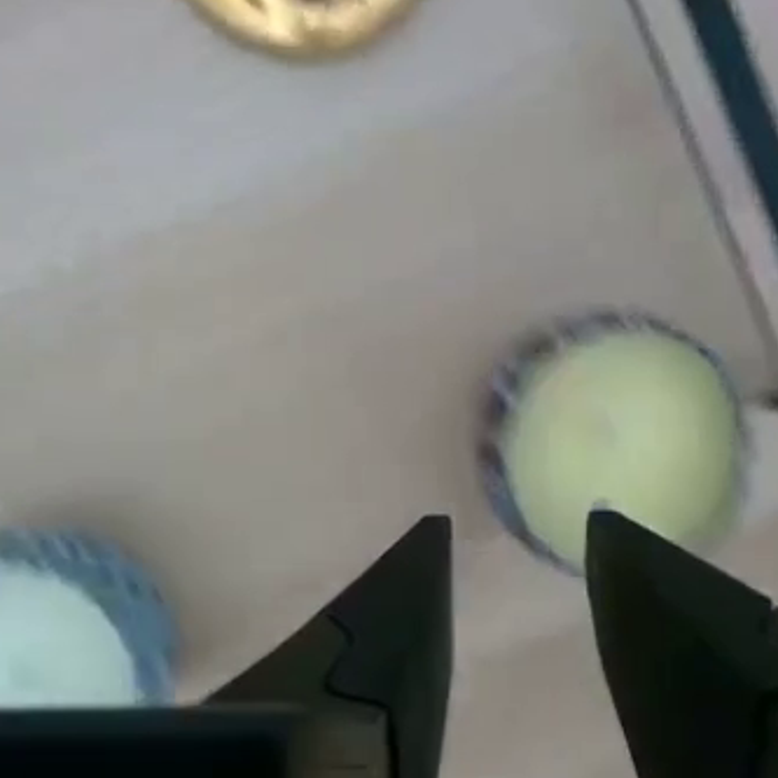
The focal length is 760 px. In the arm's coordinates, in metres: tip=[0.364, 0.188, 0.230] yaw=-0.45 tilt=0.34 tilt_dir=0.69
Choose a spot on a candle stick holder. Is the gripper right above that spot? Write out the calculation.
Candle stick holder: pixel (54, 559)
Spot straight below the gripper: (435, 470)
Error right in the picture ≈ -0.084 m
Error up in the picture ≈ -0.015 m
Picture right, in the arm's axes = (cos(yaw), sin(yaw)) = (cos(-0.45), sin(-0.45)) = (0.900, -0.435)
Picture up, in the arm's axes = (-sin(yaw), cos(yaw)) = (0.435, 0.900)
Move = error right * picture right + error up * picture up = -0.084 * (0.900, -0.435) + (-0.015) * (0.435, 0.900) = (-0.082, 0.023) m
Target = tip + move = (0.364, 0.188) + (-0.082, 0.023) = (0.282, 0.211) m
Distance to move = sqrt((-0.082)^2 + 0.023^2) = 0.085 m
Lined up (within 0.02 m)? 0.085 >= 0.02, so no
